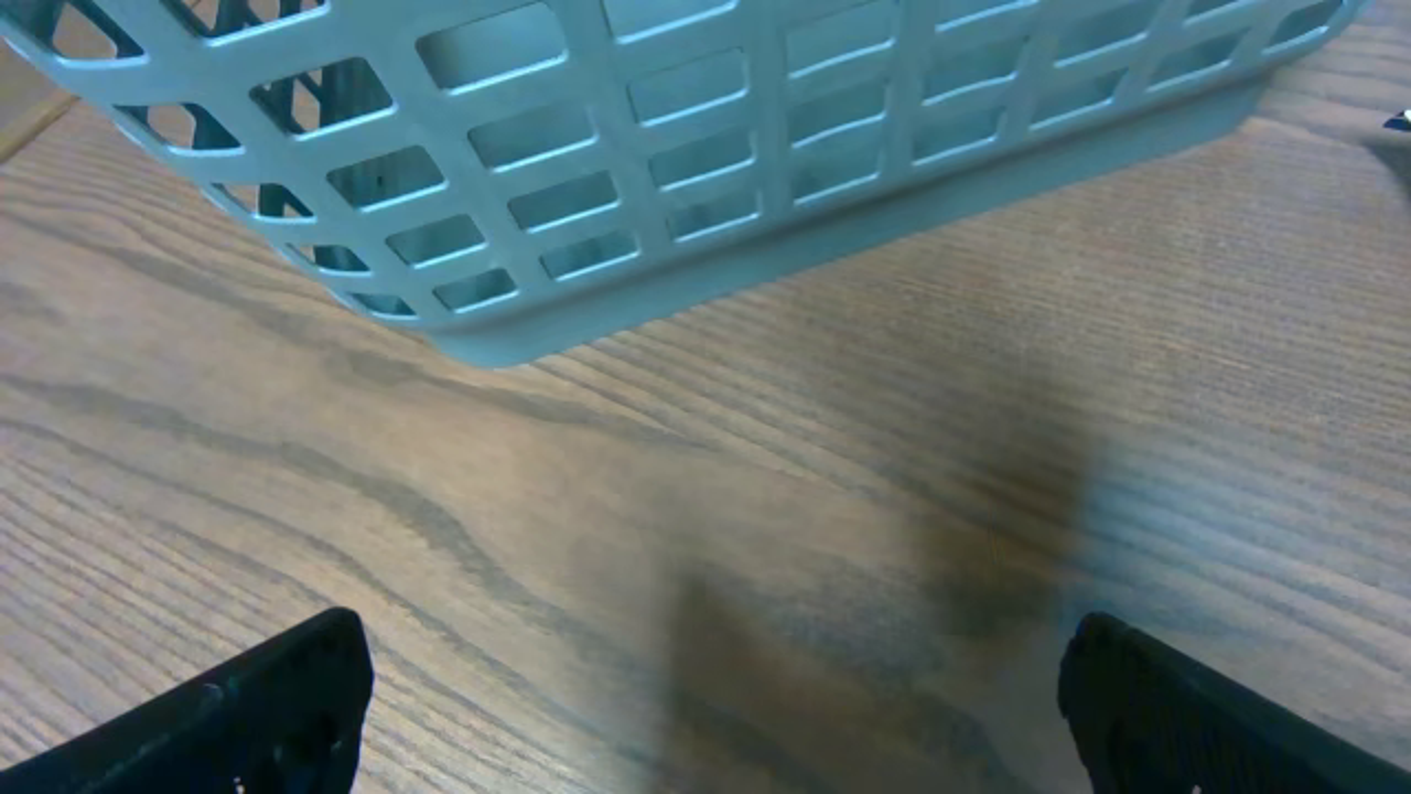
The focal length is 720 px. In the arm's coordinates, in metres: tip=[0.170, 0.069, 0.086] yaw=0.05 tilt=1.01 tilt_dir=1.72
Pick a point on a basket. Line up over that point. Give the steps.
Basket: at (536, 168)
Where the gripper would land: (764, 735)
Gap right in the picture ~ -0.042 m
Gap up in the picture ~ 0.108 m
Picture right, in the arm's axes = (cos(yaw), sin(yaw)) = (cos(0.05), sin(0.05)) = (0.999, 0.050)
Picture up, in the arm's axes = (-sin(yaw), cos(yaw)) = (-0.050, 0.999)
Move = gap right * picture right + gap up * picture up = -0.042 * (0.999, 0.050) + 0.108 * (-0.050, 0.999) = (-0.047, 0.106) m
New position = tip + move = (0.170, 0.069) + (-0.047, 0.106) = (0.123, 0.175) m
Length of the move = sqrt((-0.047)**2 + 0.106**2) = 0.116 m
Lined up to begin with (within 0.02 m)? 0.116 >= 0.02, so no
